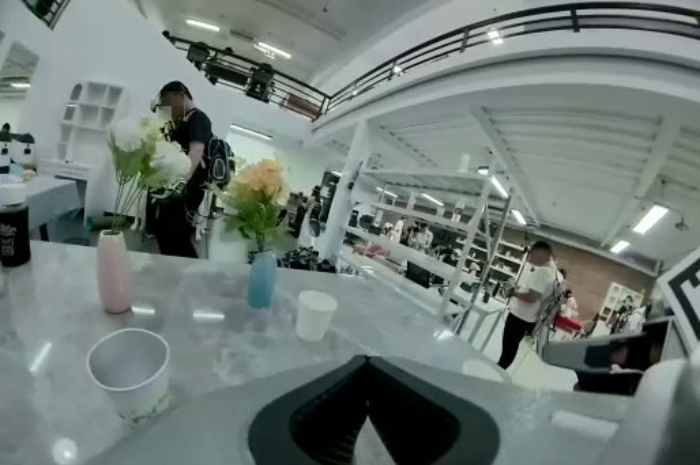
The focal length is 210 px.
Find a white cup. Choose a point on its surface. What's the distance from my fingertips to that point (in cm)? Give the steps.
Where the fingertips would meet: at (382, 350), depth ≈ 11.0 cm
White cup: at (315, 317), depth ≈ 33.7 cm
Forward = object depth − fingertip depth = 33.7 − 11.0 = 22.7 cm
Right of the fingertips ≈ -9.8 cm
Down from the fingertips ≈ 5.2 cm
Distance = √(forward² + right² + down²) = √(22.7² + (-9.8)² + 5.2²) = 25.3 cm
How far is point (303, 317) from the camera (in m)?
0.341
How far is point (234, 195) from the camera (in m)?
0.325
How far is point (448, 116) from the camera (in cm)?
230.8
